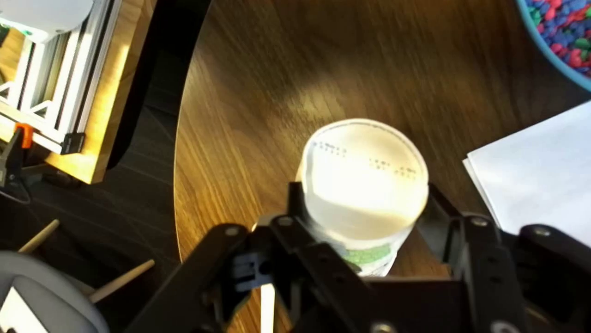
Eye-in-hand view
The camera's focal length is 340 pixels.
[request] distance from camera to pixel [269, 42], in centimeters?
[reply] 27.7
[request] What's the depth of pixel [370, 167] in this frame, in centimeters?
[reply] 15.5
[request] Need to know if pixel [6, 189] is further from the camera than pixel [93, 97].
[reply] Yes.
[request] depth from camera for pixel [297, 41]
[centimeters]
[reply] 27.3
